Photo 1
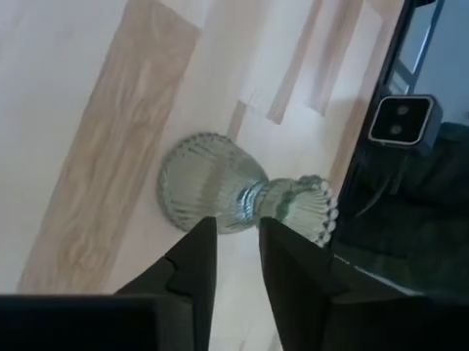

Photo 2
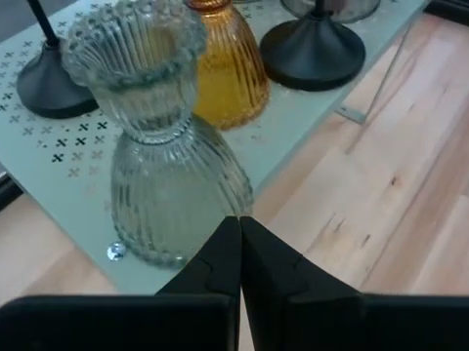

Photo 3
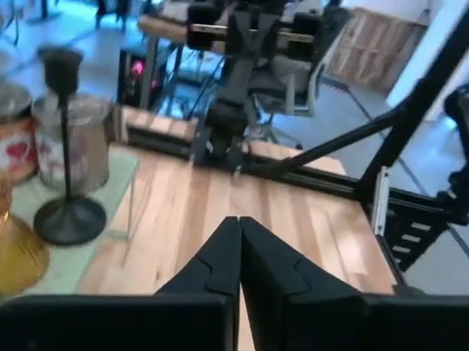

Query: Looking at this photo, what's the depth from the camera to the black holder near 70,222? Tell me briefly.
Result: Roughly 28 centimeters from the viewpoint.
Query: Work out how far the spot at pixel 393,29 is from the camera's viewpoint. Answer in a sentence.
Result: The camera is 424 centimeters from the spot at pixel 393,29.
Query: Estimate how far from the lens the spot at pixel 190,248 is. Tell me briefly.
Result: 52 centimeters from the camera.
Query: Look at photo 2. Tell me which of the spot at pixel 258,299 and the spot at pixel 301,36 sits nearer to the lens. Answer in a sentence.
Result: Pretty sure it's the spot at pixel 258,299.
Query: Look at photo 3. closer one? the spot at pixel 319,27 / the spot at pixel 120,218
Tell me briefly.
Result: Going with the spot at pixel 319,27.
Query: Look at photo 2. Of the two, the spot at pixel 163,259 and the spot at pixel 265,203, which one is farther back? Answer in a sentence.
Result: The spot at pixel 265,203 sits farther back.
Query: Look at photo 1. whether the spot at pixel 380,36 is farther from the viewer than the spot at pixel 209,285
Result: yes
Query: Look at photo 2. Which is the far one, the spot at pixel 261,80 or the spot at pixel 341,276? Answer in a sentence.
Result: That would be the spot at pixel 341,276.
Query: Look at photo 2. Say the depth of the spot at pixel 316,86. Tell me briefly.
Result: About 19 centimeters.
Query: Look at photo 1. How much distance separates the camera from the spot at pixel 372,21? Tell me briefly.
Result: Estimated at 30 centimeters.
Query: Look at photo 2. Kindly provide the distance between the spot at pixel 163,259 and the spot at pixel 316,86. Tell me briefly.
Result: 13 centimeters or so.
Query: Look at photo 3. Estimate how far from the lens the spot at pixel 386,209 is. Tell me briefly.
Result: 77 centimeters, roughly.
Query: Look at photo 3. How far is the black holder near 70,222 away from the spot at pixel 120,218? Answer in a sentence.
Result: It comes to 26 centimeters.
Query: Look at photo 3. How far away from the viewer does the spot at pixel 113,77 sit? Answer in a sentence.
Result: That's 305 centimeters.
